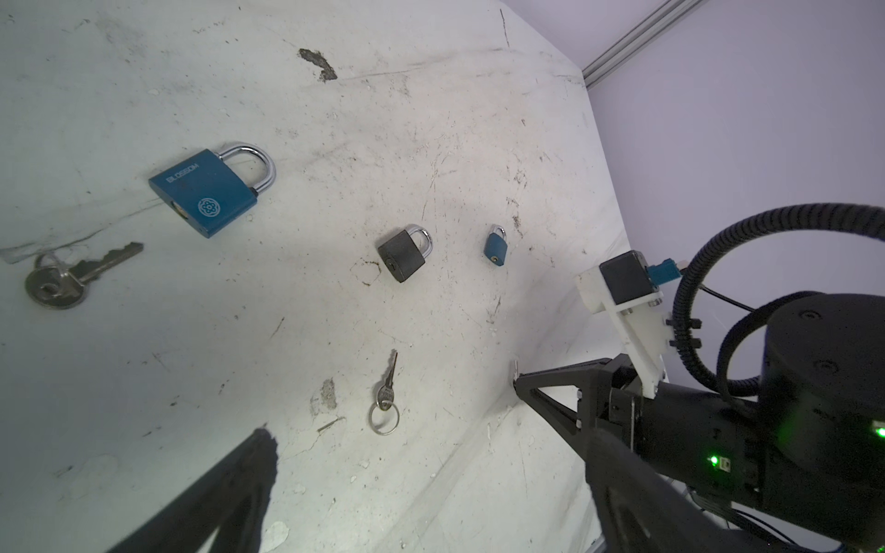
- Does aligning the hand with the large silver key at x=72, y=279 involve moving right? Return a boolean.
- false
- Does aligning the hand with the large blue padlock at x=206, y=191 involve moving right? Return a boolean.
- false
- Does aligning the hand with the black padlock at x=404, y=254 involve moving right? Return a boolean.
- false
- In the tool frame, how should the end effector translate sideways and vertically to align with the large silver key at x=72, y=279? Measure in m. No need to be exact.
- left by 0.17 meters, up by 0.02 meters
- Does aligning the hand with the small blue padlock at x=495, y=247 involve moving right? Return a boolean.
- true
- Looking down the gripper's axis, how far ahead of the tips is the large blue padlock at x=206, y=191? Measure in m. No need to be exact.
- about 0.12 meters
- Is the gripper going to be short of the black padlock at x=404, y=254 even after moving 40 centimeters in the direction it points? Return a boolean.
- false
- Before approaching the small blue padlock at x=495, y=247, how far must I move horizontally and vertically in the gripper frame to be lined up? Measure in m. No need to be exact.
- right by 0.07 meters, down by 0.04 meters
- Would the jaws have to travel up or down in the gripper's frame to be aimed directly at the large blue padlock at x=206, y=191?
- up
